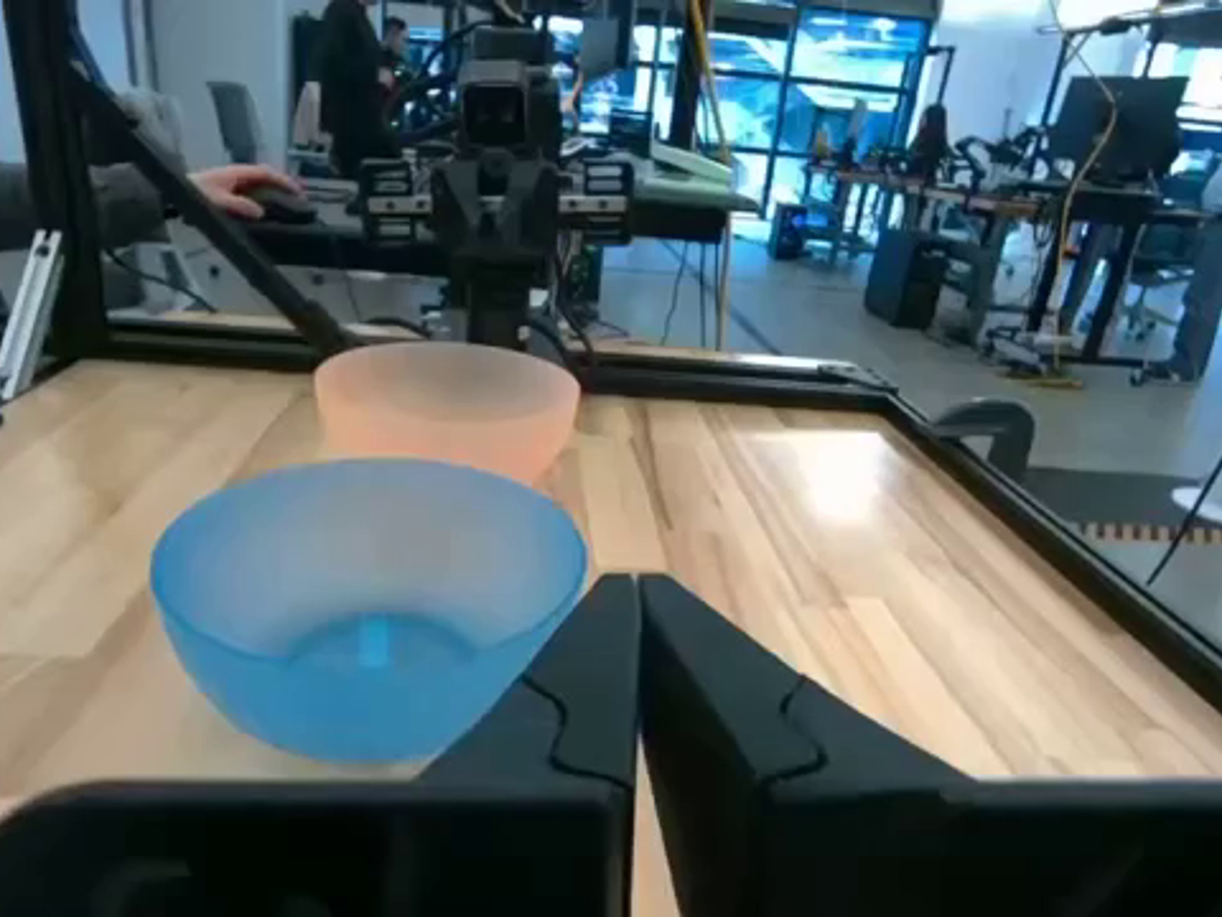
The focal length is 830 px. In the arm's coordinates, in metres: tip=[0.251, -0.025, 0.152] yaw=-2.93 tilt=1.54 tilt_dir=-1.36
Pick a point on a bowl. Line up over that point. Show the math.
Bowl: pixel (365, 582)
Spot straight below the gripper: below the picture
Error right in the picture ≈ -0.092 m
Error up in the picture ≈ 0.239 m
Picture right, in the arm's axes = (cos(yaw), sin(yaw)) = (cos(-2.93), sin(-2.93)) = (-0.978, -0.210)
Picture up, in the arm's axes = (-sin(yaw), cos(yaw)) = (0.210, -0.978)
Move = error right × picture right + error up × picture up = -0.092 × (-0.978, -0.210) + 0.239 × (0.210, -0.978) = (0.140, -0.214) m
New position = tip + move = (0.251, -0.025) + (0.140, -0.214) = (0.391, -0.239) m
Length of the move = √(0.140² + (-0.214)²) = 0.256 m
Already lined up (within 0.02 m)? 0.256 ≥ 0.02, so no
